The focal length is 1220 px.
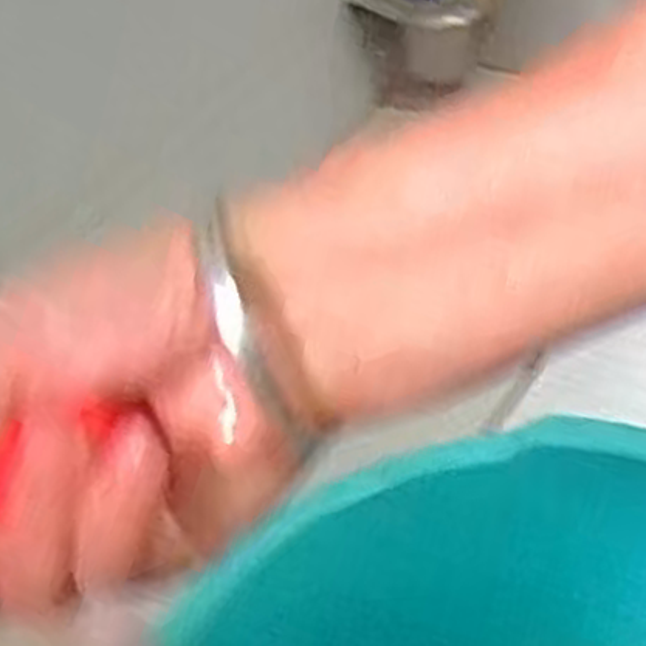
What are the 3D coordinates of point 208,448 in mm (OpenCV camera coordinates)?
(-25, 28, 279)

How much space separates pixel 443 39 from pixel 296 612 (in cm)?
62.2

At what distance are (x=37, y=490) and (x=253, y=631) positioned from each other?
1.275 ft

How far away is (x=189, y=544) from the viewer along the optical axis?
0.935 ft

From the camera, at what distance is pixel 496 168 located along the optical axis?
0.863 feet

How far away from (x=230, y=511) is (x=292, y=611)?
1.199 feet

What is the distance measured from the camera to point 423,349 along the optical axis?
0.892 ft

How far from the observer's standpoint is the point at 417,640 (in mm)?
635

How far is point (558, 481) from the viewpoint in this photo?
60.2cm

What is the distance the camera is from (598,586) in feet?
2.018

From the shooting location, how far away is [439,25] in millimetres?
1086

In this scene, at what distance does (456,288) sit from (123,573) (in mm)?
95

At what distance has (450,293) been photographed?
269 millimetres

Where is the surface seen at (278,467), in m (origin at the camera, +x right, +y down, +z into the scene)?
(-0.010, 0.033, 0.279)

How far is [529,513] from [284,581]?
13.1cm

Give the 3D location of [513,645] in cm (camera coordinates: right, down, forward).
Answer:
(10.0, 17.0, 62.9)

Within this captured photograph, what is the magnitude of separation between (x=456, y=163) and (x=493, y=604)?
40.9cm

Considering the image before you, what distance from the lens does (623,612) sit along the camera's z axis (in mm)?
614
